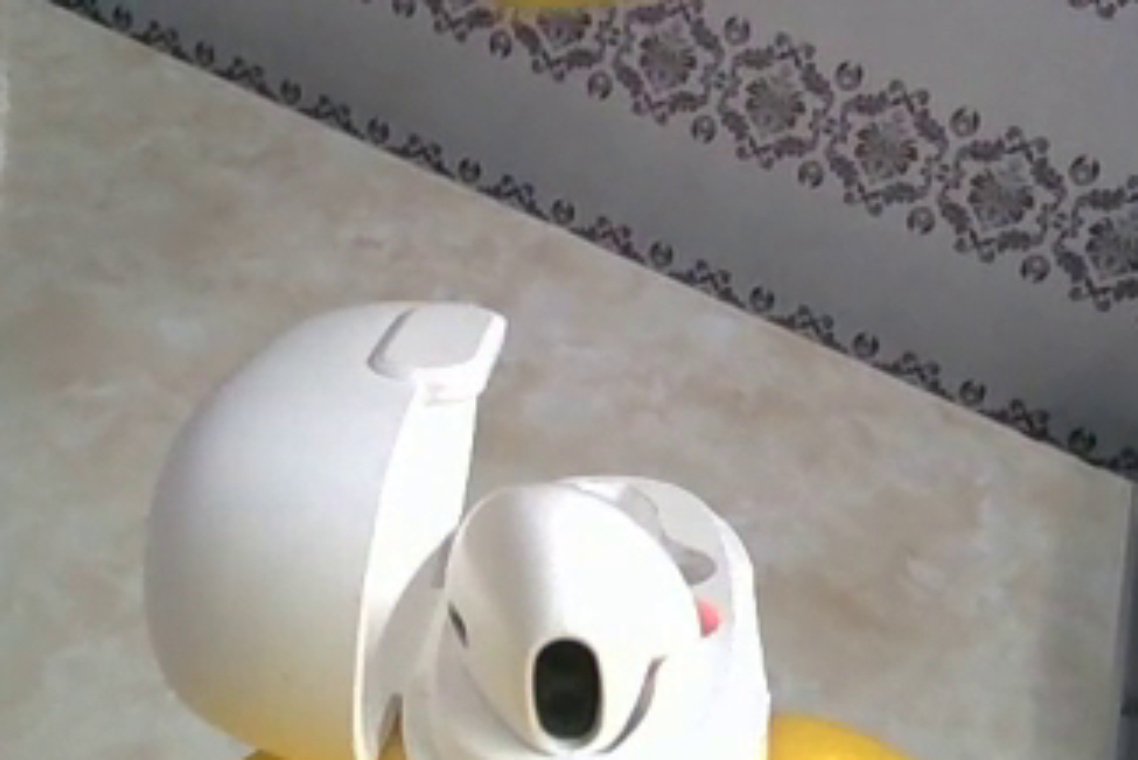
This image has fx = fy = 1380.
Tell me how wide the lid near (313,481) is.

approx. 1.6 cm

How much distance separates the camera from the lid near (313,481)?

approx. 7.2 cm

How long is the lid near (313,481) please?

approx. 2.7 cm

